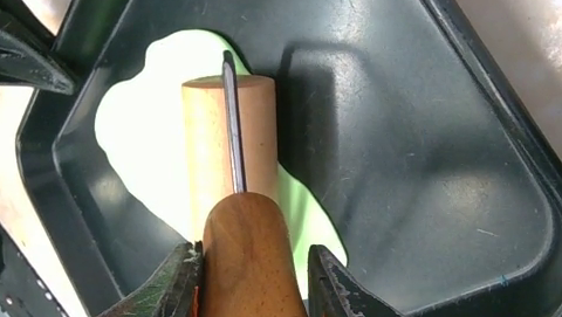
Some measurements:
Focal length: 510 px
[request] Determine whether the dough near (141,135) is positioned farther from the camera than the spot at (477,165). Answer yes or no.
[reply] Yes.
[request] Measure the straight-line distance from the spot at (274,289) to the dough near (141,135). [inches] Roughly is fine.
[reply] 8
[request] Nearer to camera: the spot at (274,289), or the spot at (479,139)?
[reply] spot at (274,289)
